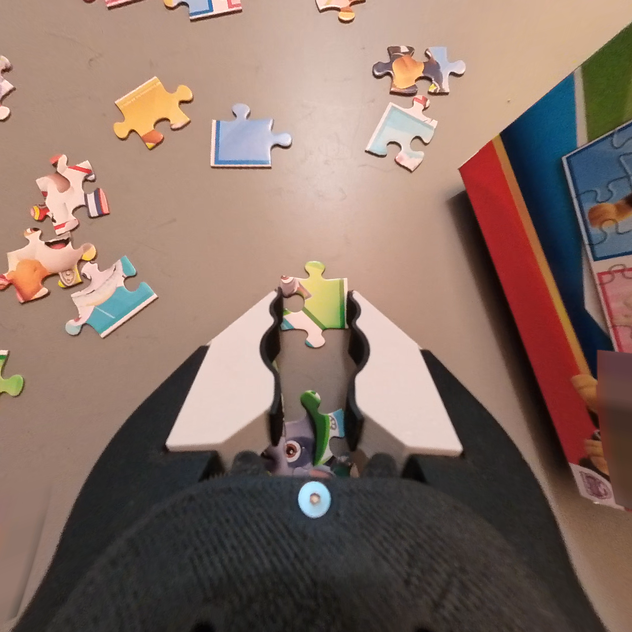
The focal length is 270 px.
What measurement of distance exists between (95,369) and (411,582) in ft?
0.584

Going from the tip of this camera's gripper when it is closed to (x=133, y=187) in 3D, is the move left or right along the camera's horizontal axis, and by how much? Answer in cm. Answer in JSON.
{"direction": "left", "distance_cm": 11.3}

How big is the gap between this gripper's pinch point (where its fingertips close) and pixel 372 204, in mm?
66

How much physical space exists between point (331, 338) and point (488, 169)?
0.120 metres

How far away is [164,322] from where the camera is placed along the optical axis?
15.4 cm

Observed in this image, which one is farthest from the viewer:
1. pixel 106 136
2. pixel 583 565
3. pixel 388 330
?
pixel 106 136

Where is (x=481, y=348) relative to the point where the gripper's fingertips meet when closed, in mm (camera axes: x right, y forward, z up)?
(95, 0, -33)

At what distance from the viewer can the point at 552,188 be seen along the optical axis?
11.4cm

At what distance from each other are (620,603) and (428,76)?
317 millimetres

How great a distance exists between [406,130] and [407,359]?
15.7 centimetres

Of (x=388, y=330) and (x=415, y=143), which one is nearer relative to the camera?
(x=388, y=330)

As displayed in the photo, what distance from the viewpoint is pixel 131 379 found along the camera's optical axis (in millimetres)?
150

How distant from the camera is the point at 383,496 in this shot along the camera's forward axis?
5.0 centimetres

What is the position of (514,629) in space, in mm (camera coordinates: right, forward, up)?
(27, 37, -43)

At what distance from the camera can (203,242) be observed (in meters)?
0.161

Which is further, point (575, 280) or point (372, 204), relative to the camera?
point (372, 204)

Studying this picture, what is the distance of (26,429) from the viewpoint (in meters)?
0.146

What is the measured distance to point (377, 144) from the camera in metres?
0.167

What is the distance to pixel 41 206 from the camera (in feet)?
0.531

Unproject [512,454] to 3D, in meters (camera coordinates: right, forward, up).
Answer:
(0.045, 0.061, -0.032)

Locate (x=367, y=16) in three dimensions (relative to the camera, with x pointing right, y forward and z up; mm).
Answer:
(35, 179, 203)

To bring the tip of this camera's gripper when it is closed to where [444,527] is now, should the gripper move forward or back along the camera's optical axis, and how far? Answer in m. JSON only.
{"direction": "back", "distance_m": 0.106}

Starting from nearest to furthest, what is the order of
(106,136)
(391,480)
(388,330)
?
1. (391,480)
2. (388,330)
3. (106,136)

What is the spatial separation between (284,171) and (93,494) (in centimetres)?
17.1

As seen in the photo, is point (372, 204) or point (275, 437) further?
point (372, 204)

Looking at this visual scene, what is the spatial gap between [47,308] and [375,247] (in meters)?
0.196

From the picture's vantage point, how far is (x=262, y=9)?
180 millimetres
